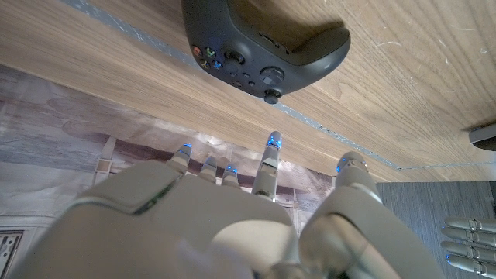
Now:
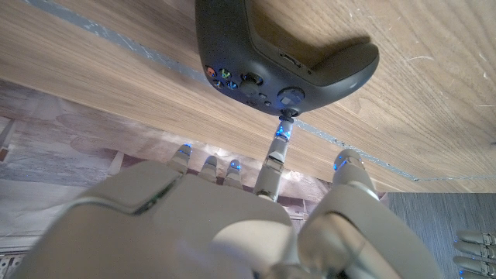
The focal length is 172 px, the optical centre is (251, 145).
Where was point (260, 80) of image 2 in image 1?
[242, 58]
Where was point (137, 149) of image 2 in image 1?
[129, 135]
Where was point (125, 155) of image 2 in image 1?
[117, 140]
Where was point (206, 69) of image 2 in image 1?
[193, 48]
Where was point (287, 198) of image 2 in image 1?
[277, 186]
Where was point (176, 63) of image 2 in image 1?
[166, 46]
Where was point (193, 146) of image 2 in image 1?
[185, 133]
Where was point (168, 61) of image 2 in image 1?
[158, 43]
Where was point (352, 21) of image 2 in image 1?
[326, 6]
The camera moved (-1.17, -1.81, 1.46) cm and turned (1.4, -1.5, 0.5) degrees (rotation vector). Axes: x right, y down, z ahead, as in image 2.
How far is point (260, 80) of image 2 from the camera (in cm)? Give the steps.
In image 1: (242, 58)
Lens distortion: small, but non-square pixels can throw off triangulation
Estimated depth ~ 14.0 cm
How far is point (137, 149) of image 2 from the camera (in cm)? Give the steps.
In image 1: (129, 135)
Lens distortion: small
Without the rotation = (129, 135) rotated by (-1.4, 1.5, -0.5) degrees = (136, 140)
Parallax in y = 140 - 149 = -9 px, too small to triangulate
Estimated depth ~ 38.2 cm
